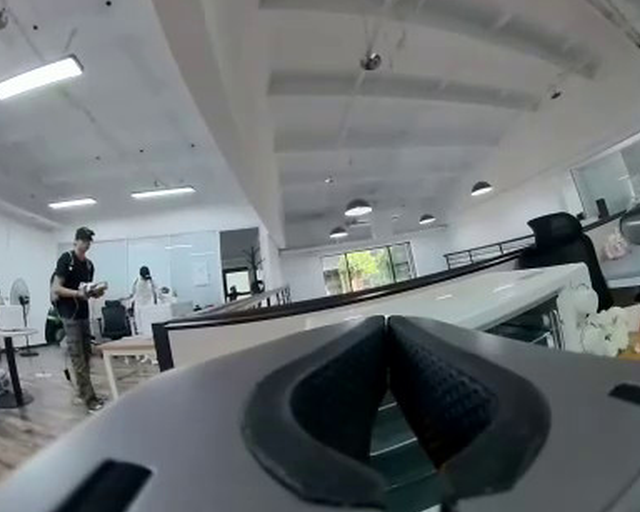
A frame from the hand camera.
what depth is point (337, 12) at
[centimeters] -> Roughly 168.6 centimeters from the viewpoint.
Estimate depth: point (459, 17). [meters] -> Around 1.698 meters.
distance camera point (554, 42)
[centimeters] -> 168.7 centimeters or so.
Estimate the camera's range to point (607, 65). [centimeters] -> 166.0 centimeters or so.
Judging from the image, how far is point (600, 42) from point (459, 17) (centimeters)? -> I'd say 275.2 centimeters.
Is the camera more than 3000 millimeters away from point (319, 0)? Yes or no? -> No.
